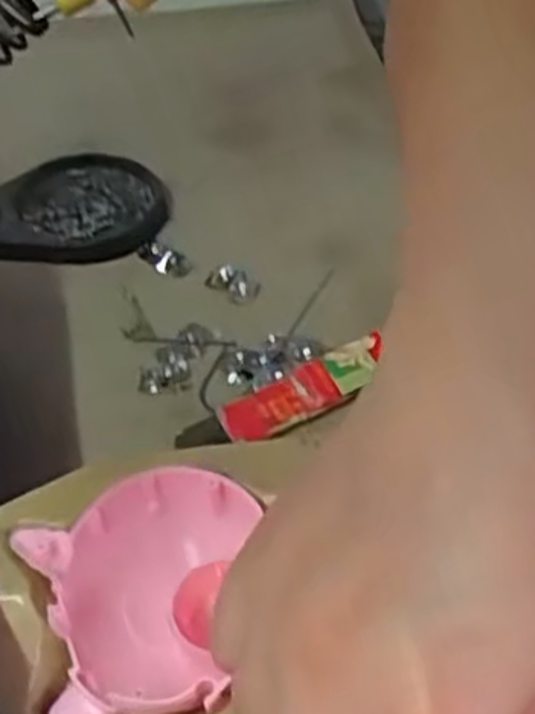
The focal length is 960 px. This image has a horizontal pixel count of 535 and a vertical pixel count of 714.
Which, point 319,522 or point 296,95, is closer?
point 319,522

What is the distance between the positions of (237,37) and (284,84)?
50 mm

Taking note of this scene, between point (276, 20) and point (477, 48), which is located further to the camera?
point (276, 20)

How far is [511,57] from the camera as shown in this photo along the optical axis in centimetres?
24.6

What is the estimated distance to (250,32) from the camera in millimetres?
547

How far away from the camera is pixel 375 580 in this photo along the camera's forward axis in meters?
0.17

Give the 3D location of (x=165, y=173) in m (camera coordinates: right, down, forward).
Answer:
(-0.046, -0.085, 0.472)

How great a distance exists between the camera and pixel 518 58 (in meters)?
0.24

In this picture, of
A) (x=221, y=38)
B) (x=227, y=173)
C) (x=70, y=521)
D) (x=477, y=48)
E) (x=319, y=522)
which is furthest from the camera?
(x=221, y=38)

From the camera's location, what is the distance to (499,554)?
0.17 meters

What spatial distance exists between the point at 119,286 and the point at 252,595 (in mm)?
241

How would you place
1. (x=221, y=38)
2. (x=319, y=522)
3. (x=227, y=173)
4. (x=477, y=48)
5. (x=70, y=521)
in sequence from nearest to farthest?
(x=319, y=522) < (x=477, y=48) < (x=70, y=521) < (x=227, y=173) < (x=221, y=38)

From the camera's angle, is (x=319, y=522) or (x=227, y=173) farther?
(x=227, y=173)

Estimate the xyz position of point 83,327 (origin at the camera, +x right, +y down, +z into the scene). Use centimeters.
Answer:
(-7.3, -1.1, 40.3)

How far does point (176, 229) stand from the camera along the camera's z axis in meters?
0.44

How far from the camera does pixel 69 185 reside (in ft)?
1.51

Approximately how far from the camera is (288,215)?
1.452 feet

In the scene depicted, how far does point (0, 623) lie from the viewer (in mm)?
272

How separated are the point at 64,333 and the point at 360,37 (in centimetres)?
24.8

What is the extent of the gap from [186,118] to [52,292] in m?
0.13

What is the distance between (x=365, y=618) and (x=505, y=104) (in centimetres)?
13.8

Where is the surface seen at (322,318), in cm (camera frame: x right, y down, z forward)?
(2.4, -1.6, 40.9)
